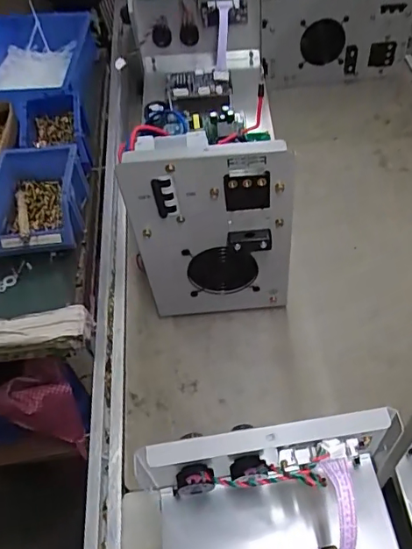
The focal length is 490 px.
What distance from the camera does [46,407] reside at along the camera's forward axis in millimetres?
848

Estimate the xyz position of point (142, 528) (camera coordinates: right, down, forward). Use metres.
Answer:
(-0.071, 0.285, 0.543)

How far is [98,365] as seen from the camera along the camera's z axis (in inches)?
27.42

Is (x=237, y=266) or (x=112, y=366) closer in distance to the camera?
(x=237, y=266)

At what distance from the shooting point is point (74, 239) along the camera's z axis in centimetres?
77.0

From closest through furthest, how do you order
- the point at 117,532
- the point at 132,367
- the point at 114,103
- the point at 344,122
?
the point at 117,532
the point at 132,367
the point at 344,122
the point at 114,103

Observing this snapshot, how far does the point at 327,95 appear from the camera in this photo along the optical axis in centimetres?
104.3

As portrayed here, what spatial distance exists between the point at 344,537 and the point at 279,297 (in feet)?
1.353

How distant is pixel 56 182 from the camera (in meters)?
0.853

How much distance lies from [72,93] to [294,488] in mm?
782

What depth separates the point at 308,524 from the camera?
386 mm

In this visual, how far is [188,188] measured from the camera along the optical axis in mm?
527

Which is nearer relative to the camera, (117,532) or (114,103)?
(117,532)

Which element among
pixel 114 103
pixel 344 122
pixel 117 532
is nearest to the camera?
pixel 117 532

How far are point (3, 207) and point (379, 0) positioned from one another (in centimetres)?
75.1

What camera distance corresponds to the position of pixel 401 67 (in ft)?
3.403

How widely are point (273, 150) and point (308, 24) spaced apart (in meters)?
0.584

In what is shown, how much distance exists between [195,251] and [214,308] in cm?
12.3

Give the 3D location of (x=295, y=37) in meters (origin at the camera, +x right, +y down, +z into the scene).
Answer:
(0.172, -0.444, 0.963)

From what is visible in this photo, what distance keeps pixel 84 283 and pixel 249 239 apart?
0.296m

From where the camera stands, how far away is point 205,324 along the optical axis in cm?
70.5

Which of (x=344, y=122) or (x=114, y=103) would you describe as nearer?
(x=344, y=122)

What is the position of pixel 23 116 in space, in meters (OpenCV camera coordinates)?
(-0.330, -0.285, 0.975)
